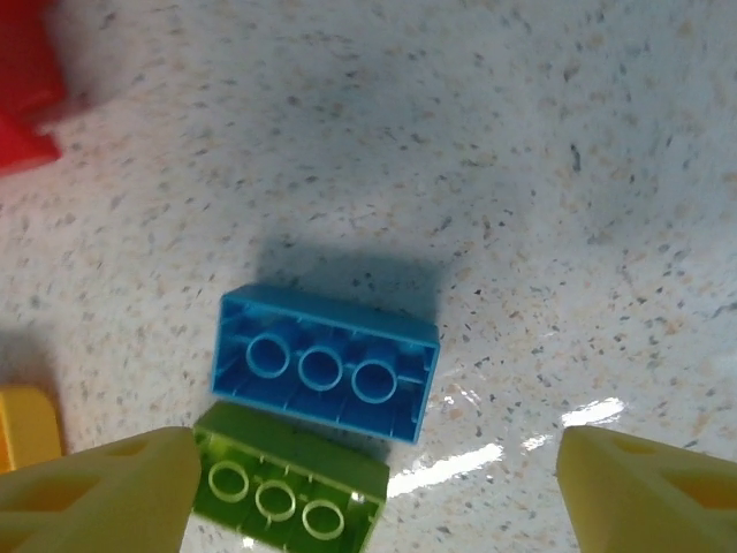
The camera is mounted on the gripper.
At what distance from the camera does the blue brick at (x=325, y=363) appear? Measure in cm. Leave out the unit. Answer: 13.6
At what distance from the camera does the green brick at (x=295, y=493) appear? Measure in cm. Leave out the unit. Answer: 13.8
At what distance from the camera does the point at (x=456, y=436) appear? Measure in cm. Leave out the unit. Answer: 15.3
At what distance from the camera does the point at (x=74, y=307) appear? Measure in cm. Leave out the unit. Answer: 16.3
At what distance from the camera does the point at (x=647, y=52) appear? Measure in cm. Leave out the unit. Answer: 12.6
